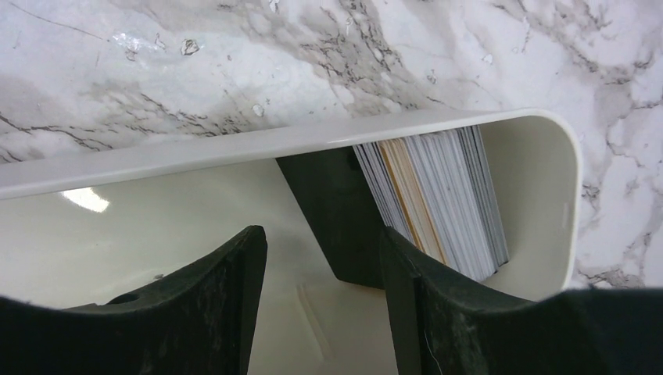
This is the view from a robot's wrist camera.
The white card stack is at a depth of 152 mm.
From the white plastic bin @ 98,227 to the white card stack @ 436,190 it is 160 mm.
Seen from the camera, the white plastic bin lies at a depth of 161 mm.
